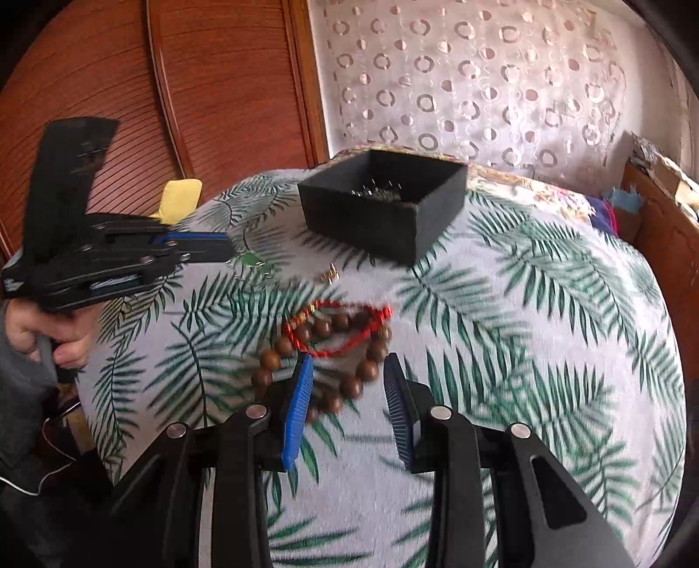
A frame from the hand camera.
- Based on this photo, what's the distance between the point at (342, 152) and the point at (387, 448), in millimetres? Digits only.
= 1512
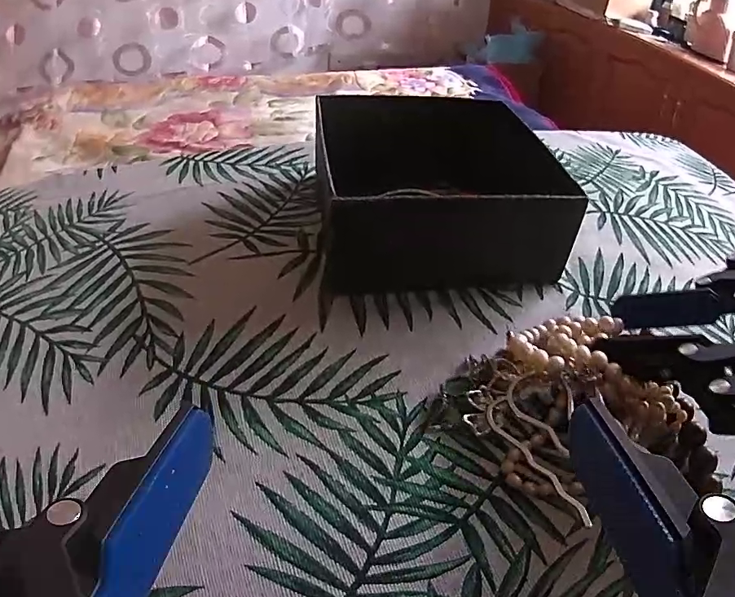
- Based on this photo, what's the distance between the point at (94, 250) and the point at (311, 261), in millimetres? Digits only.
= 133
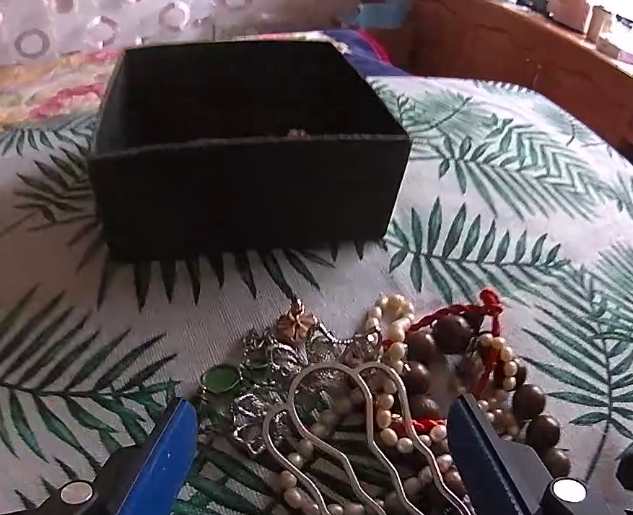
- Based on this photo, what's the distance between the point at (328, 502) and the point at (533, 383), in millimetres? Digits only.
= 98
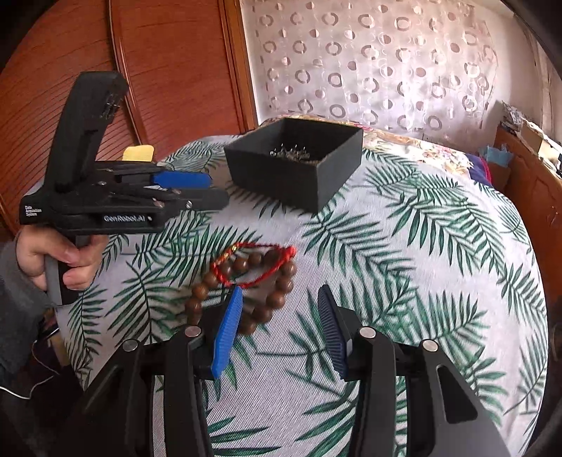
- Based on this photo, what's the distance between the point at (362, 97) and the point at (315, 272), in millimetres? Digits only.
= 2054
